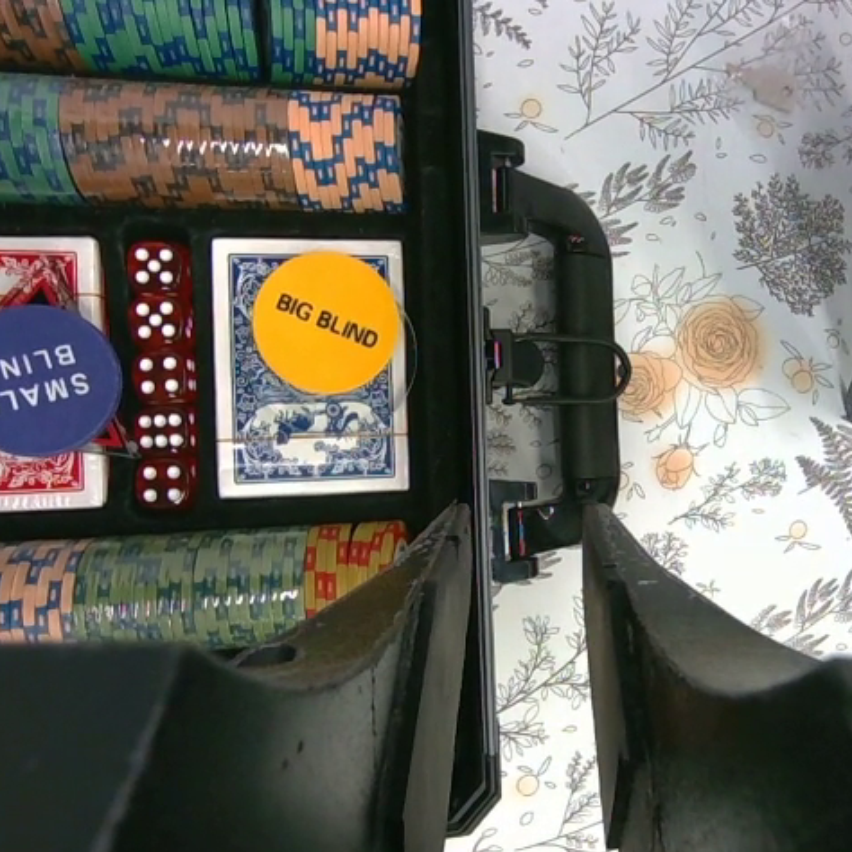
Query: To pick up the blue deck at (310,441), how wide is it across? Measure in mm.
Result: I'd put it at 64 mm.
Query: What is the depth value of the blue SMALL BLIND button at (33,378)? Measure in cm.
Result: 21.6 cm.
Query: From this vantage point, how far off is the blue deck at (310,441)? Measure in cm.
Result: 24.6 cm or so.
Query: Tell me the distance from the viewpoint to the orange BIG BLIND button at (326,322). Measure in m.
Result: Its depth is about 0.235 m.
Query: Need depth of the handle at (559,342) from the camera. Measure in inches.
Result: 10.7 in.
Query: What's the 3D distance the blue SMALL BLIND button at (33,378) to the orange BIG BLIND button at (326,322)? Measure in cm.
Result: My estimate is 9.0 cm.
